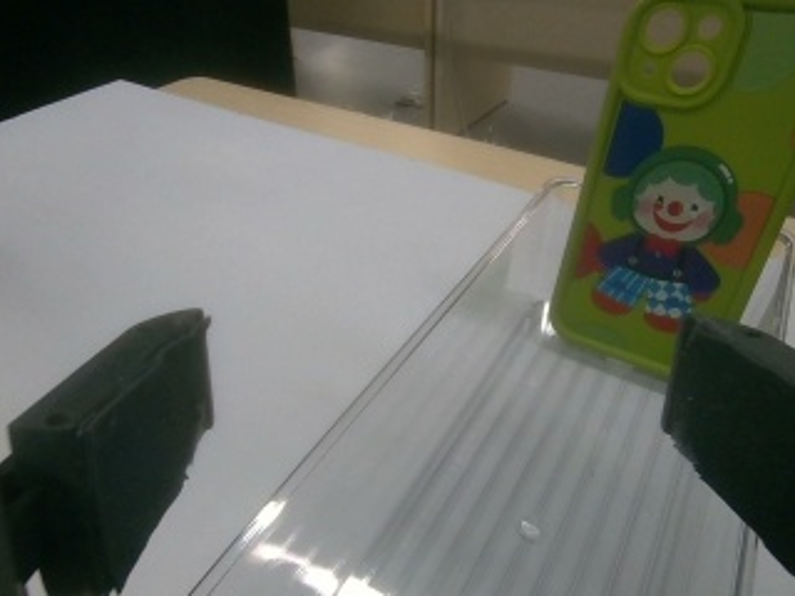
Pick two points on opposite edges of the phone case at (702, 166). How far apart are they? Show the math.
True size ≈ 7.6 cm
Edge pixels: (598, 125), (792, 203)
Size in pixels = √((792 − 598)² + (203 − 125)²) = 209 px
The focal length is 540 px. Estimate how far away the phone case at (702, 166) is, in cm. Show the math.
Depth = focal length × true size / size in pixels = 540 × 7.6 / 209 = 19.6 cm
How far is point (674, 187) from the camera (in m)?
0.22
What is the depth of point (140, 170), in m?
0.44
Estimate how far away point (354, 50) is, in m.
2.80
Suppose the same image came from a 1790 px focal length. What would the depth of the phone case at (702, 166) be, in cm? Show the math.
Depth = focal length × true size / size in pixels = 1790 × 7.6 / 209 = 65.1 cm
